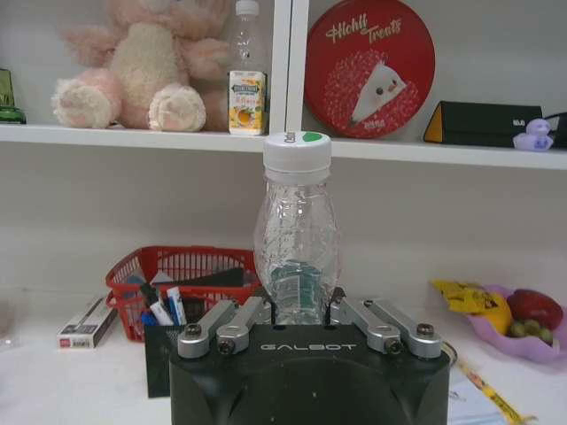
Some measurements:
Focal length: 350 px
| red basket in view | Yes. |
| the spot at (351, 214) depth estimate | 69.2 centimeters. |
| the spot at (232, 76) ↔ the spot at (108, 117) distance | 17.5 centimeters. |
